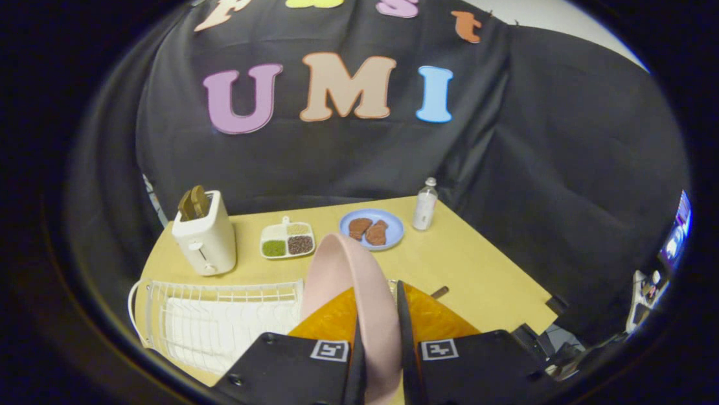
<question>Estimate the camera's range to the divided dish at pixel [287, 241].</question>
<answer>From the viewpoint of this photo, the divided dish at pixel [287, 241] is 59.9 cm away.</answer>
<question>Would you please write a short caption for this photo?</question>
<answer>A gripper holds a pale pink object over a table set with a toaster, a dish rack and food, in front of a black curtain with colourful letters.</answer>
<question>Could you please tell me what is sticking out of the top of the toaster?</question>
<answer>Two brown, bread-like slices are sticking out of the top of the toaster.</answer>
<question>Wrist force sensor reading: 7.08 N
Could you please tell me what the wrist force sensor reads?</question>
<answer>7.08 N</answer>
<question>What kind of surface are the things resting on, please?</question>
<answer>A yellowish tabletop</answer>
